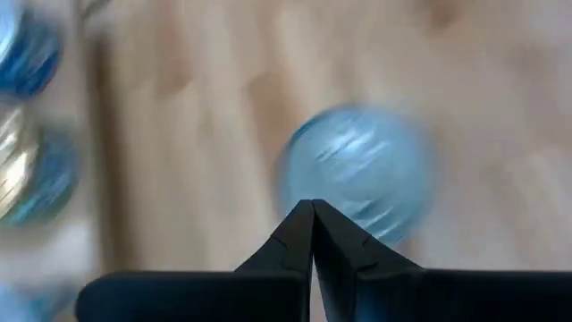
What's the left/right, up/down, in/out move that gets the jaws onto the silver lid at (16,13), in mm? Tell me briefly.
Answer:
Head 212 millimetres left, 87 millimetres up and 142 millimetres forward.
what's the forward distance to the blue-labelled silver can at (30,37) from the fingertips along the approach axis
Give it in mm. Tell me briefly.
Answer:
Around 145 millimetres to go.
need to line up on the blue-labelled silver can at (30,37), how much each way
Give it in mm. Reply in plain English.
Answer:
209 millimetres left and 72 millimetres up to line up with the blue-labelled silver can at (30,37).
